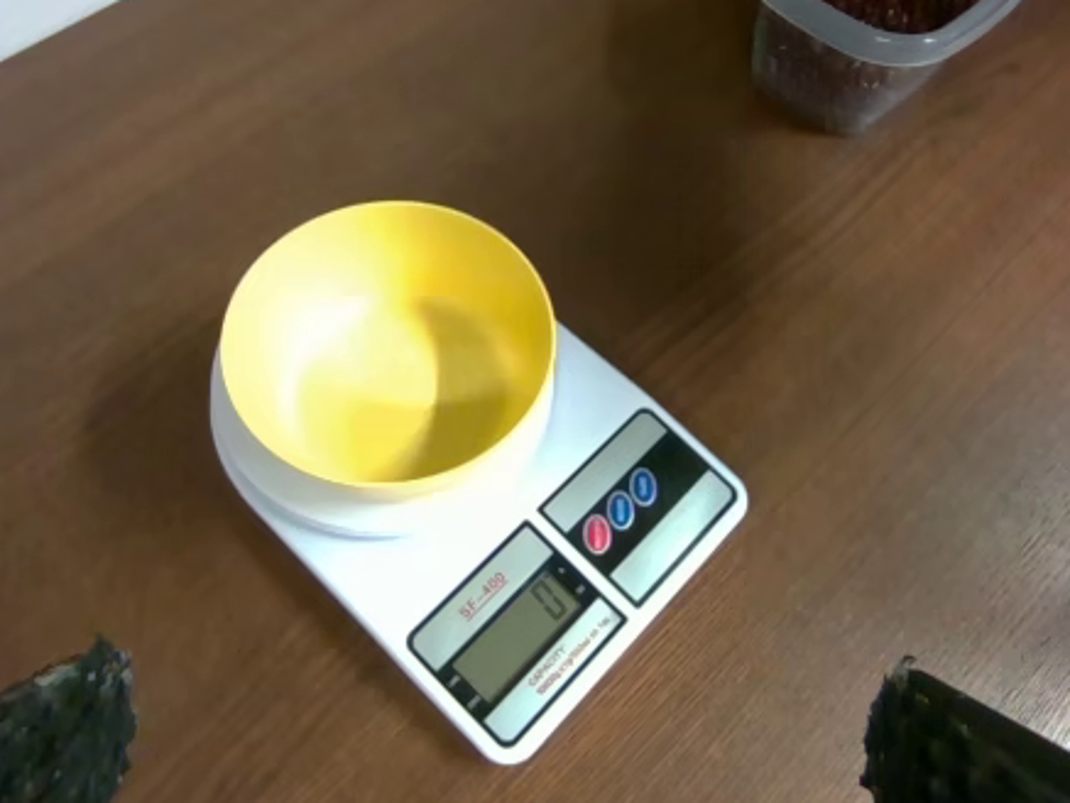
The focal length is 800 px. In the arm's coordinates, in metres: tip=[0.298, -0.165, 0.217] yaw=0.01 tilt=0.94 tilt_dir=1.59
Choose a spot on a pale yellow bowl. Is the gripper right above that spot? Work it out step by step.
Pale yellow bowl: at (390, 324)
Going straight down, the gripper lands at: (512, 797)
Offset right in the picture ≈ -0.052 m
Offset up in the picture ≈ 0.179 m
Picture right, in the arm's axes = (cos(yaw), sin(yaw)) = (cos(0.01), sin(0.01)) = (1.000, 0.010)
Picture up, in the arm's axes = (-sin(yaw), cos(yaw)) = (-0.010, 1.000)
Move = offset right · picture right + offset up · picture up = -0.052 · (1.000, 0.010) + 0.179 · (-0.010, 1.000) = (-0.054, 0.178) m
Target = tip + move = (0.298, -0.165) + (-0.054, 0.178) = (0.244, 0.013) m
Distance to move = √((-0.054)² + 0.178²) = 0.186 m
Lined up (within 0.02 m)? 0.186 ≥ 0.02, so no
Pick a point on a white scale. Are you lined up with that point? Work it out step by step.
White scale: at (503, 598)
Going straight down, the gripper lands at: (512, 797)
Offset right in the picture ≈ -0.004 m
Offset up in the picture ≈ 0.070 m
Picture right, in the arm's axes = (cos(yaw), sin(yaw)) = (cos(0.01), sin(0.01)) = (1.000, 0.010)
Picture up, in the arm's axes = (-sin(yaw), cos(yaw)) = (-0.010, 1.000)
Move = offset right · picture right + offset up · picture up = -0.004 · (1.000, 0.010) + 0.070 · (-0.010, 1.000) = (-0.005, 0.070) m
Target = tip + move = (0.298, -0.165) + (-0.005, 0.070) = (0.293, -0.095) m
Distance to move = √((-0.005)² + 0.070²) = 0.070 m
Lined up (within 0.02 m)? 0.070 ≥ 0.02, so no
